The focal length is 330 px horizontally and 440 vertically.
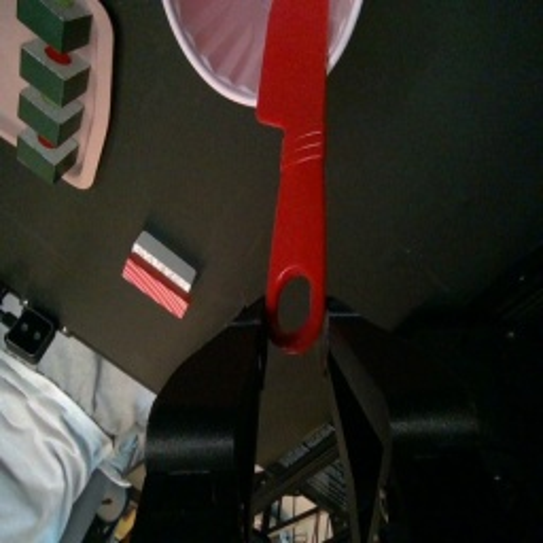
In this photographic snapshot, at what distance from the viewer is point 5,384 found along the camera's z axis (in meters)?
0.689

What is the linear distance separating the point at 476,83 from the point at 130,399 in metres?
0.757

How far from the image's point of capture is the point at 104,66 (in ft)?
0.940

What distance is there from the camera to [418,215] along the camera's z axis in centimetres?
30.4

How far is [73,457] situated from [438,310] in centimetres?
76.9

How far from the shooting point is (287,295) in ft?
1.247

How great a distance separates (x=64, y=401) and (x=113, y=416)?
0.103 metres

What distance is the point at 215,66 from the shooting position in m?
0.177

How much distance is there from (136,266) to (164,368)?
0.172m

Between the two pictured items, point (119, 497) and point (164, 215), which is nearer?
point (164, 215)

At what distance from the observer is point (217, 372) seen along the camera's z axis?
0.291 ft

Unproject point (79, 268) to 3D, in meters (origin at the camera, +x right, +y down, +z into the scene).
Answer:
(-0.250, -0.001, 0.426)

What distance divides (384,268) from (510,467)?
182mm

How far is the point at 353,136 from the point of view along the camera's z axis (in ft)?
0.928

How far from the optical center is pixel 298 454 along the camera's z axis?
52.3 centimetres

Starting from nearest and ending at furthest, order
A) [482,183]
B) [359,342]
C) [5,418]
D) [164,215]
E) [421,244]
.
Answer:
1. [359,342]
2. [482,183]
3. [421,244]
4. [164,215]
5. [5,418]

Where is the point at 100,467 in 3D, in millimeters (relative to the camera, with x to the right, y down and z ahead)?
(-433, 372, 827)

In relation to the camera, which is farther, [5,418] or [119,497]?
[119,497]

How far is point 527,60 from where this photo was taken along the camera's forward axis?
23.5 cm

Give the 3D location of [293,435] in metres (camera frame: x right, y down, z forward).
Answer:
(0.031, 0.188, 0.502)

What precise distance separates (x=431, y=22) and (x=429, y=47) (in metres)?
0.012

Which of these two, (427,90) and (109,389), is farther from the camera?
(109,389)

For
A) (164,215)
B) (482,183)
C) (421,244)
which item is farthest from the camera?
(164,215)
